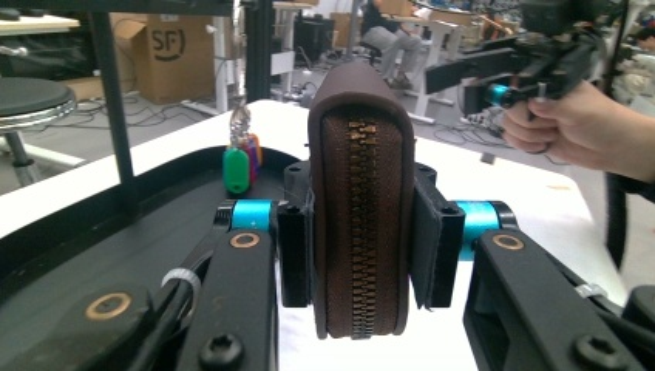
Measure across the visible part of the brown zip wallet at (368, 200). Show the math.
True span ≈ 2.6 cm
Endpoints: (314, 202), (413, 199)
Span in the image = √((413 - 314)² + (202 - 199)²) = 99 px
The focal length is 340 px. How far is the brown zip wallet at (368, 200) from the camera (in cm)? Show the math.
Distance = focal length · true span / span in the image = 340 · 2.6 / 99 = 8.9 cm
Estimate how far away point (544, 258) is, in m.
0.067
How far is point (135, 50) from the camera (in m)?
2.126
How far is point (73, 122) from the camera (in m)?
1.835
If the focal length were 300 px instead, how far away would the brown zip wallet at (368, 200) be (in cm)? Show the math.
Distance = focal length · true span / span in the image = 300 · 2.6 / 99 = 7.9 cm
